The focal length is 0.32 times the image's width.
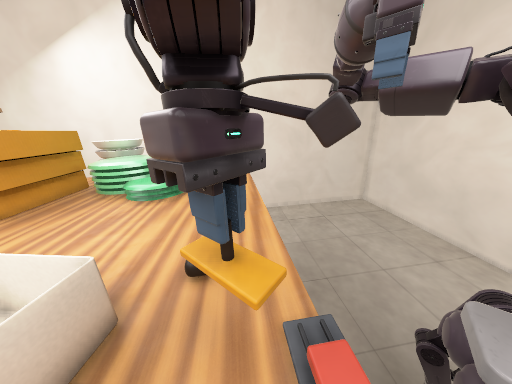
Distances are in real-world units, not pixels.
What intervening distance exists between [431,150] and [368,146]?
76.5 cm

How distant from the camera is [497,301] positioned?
496mm

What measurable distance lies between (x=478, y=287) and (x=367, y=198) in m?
1.489

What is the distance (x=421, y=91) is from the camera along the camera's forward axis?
0.462 meters

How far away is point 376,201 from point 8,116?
4.154 m

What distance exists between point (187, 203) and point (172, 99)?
59.9 cm

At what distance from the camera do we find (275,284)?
6.51 inches

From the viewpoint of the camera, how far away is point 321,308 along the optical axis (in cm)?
107.0

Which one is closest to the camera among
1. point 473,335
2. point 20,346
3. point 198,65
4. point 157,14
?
point 157,14

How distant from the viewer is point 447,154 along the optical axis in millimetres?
1565

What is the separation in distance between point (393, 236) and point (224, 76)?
213.9cm

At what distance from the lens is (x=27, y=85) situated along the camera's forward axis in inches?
68.05

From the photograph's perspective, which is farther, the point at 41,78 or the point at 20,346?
the point at 41,78

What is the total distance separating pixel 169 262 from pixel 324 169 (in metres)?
2.365

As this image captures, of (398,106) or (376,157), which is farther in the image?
(376,157)

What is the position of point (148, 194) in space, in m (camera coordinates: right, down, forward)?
(-0.418, 0.010, 0.706)

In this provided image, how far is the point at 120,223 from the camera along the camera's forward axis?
0.546 meters

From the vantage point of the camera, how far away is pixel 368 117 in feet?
7.490

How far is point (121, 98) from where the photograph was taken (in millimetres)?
1864

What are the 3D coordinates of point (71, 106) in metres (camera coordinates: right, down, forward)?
(-1.856, -0.860, 1.827)

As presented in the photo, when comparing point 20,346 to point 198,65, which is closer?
point 198,65

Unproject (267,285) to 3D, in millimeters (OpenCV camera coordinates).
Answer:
(10, 83, 161)

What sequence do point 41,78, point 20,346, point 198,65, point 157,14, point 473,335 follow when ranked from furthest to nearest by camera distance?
point 41,78
point 473,335
point 20,346
point 198,65
point 157,14
